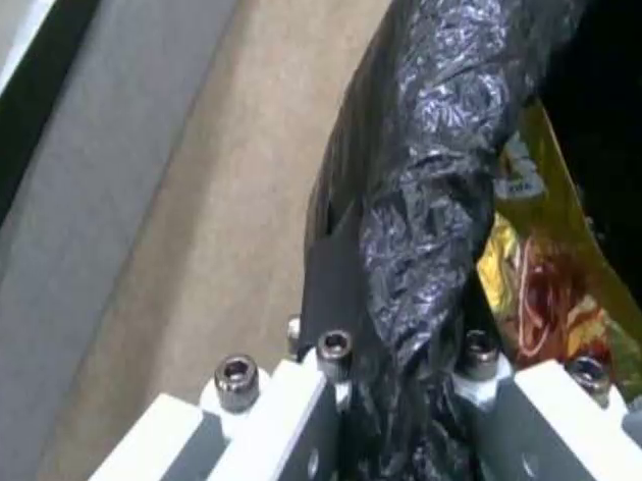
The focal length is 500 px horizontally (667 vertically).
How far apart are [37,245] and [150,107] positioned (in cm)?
17.1

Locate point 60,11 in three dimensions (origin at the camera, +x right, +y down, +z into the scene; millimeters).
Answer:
(-204, -135, 392)

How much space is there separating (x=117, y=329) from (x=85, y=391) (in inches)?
2.20

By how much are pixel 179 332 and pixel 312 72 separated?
29.1cm

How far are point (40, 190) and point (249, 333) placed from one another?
215 mm

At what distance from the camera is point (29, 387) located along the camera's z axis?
0.467m

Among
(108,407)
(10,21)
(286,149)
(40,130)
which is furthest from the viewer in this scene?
(286,149)

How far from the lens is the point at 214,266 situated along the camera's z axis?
55.6 cm

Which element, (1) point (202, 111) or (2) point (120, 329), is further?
(1) point (202, 111)

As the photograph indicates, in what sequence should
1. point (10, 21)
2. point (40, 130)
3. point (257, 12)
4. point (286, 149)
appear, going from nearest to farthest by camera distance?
point (10, 21) < point (40, 130) < point (286, 149) < point (257, 12)

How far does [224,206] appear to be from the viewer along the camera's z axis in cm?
58.5

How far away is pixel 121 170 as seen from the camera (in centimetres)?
52.7

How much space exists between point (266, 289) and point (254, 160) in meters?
0.132

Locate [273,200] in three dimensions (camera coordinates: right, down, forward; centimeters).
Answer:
(-5.4, -3.5, 57.6)

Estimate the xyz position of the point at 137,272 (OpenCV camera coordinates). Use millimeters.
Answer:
(-207, 27, 569)

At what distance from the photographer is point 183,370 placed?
51.7 centimetres

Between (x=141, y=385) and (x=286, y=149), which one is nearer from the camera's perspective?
(x=141, y=385)

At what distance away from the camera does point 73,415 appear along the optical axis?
519 mm

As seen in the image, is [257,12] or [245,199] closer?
[245,199]

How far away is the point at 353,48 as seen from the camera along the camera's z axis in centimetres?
63.9

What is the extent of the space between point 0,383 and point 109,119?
0.655 ft

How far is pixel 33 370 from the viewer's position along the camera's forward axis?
1.529 feet

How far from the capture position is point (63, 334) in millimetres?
498
